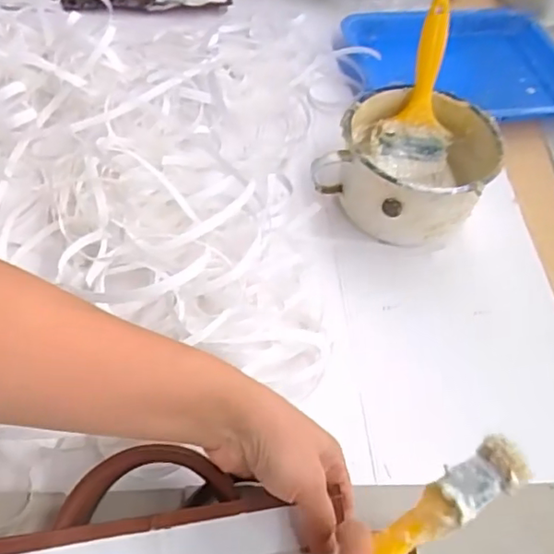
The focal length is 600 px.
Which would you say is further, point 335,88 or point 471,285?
point 335,88

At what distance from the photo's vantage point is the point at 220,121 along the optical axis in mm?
640

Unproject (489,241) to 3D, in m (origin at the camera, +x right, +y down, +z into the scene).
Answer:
(0.210, -0.036, 0.591)

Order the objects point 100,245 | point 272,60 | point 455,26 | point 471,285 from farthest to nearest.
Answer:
point 455,26, point 272,60, point 471,285, point 100,245

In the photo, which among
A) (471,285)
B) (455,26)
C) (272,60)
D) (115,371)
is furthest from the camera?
(455,26)

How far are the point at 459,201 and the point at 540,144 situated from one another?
0.214 meters

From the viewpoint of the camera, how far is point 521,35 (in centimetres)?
77.3

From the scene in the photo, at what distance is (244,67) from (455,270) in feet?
1.097

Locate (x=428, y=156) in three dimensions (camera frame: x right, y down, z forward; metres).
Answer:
(0.151, -0.121, 0.597)

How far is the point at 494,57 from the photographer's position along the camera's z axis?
78.7 centimetres

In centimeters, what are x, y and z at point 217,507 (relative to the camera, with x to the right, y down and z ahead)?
(-3.6, 13.8, 36.0)

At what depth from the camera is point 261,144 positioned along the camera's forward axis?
0.627m

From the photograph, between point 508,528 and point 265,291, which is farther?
point 265,291

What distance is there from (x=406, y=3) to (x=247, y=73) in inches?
10.58

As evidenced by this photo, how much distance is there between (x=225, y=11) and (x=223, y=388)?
619mm

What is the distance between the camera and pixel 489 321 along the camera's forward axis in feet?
1.782

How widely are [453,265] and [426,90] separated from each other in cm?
17.0

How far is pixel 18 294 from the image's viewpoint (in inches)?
11.01

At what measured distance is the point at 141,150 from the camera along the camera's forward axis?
0.556m

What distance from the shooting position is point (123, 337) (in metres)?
0.307

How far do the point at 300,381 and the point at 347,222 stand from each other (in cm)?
20.1

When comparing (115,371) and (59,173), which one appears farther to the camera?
(59,173)

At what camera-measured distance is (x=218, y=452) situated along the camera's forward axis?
342 mm
